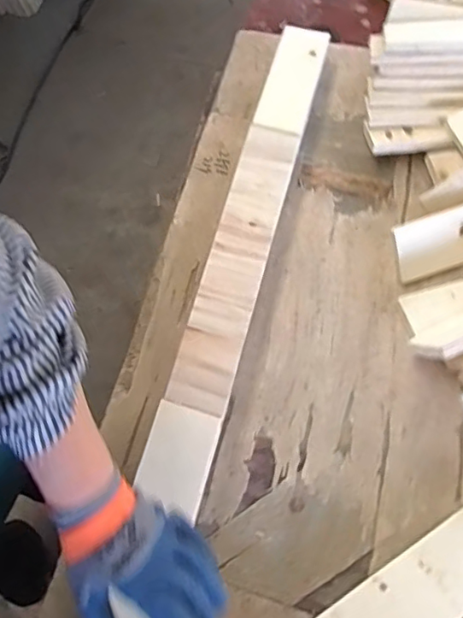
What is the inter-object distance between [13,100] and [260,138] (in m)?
1.318

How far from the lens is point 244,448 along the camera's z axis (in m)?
0.647

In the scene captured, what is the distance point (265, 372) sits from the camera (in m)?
0.680

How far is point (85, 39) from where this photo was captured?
5.874ft

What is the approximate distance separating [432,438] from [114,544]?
0.396 metres

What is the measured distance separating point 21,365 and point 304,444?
38.1 centimetres

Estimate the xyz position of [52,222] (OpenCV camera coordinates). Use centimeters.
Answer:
(-53.2, -25.8, 153.5)

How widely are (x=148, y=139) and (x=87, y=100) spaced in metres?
0.272

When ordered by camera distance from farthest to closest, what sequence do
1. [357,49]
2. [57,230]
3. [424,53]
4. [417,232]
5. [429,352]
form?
1. [57,230]
2. [357,49]
3. [424,53]
4. [417,232]
5. [429,352]

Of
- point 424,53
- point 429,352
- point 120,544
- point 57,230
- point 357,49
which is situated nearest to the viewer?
point 120,544

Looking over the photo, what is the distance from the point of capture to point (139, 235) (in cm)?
151.4

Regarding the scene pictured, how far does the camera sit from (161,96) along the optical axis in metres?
1.730

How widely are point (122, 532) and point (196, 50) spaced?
5.536 feet

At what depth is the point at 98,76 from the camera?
175.5cm

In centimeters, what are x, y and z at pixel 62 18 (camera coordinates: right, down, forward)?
(-60.2, -103.8, 181.6)

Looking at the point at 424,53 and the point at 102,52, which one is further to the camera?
the point at 102,52

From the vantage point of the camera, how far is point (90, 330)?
137.4 centimetres

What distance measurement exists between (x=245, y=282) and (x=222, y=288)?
2.9 cm

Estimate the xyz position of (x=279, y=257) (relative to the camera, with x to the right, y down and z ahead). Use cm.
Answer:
(6.2, -7.1, 73.8)

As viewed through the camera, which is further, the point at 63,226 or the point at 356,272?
the point at 63,226

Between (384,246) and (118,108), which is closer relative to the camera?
(384,246)

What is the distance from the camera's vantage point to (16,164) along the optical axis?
5.293 feet

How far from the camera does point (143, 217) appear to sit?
1539mm
